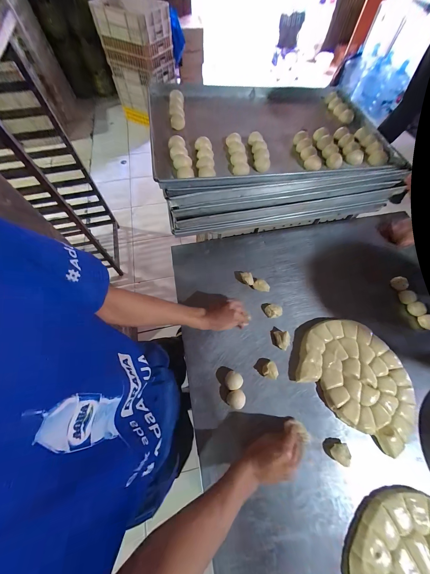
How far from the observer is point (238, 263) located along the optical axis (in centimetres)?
66.2

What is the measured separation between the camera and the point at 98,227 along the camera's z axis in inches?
68.44

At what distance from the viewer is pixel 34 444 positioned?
15.8 centimetres

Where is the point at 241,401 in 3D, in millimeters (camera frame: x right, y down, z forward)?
(64, 273, 482)

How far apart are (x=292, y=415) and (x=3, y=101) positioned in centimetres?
181.8

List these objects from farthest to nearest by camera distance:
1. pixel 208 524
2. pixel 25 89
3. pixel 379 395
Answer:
pixel 25 89, pixel 379 395, pixel 208 524

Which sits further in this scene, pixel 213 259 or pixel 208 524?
pixel 213 259

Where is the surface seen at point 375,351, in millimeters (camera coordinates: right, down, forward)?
(425, 170, 536)

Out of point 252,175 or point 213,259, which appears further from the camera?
point 213,259

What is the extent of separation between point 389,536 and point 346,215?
0.830 meters

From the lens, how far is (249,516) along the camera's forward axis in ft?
1.359

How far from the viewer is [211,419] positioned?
477mm

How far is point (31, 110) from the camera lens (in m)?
1.055

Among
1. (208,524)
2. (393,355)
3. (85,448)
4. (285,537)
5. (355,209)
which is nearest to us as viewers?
(85,448)

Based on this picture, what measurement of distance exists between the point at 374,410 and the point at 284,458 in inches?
10.40

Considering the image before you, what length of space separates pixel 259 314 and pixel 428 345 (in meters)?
0.479

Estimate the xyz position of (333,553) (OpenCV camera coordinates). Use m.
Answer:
(0.229, 0.515, 0.391)

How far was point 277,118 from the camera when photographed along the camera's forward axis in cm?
69.9

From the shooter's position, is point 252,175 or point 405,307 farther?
point 405,307

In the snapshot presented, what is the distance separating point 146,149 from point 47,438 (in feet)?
8.638

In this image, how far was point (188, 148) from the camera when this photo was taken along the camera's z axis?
58.5 centimetres

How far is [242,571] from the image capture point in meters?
0.381

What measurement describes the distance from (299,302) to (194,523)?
521mm
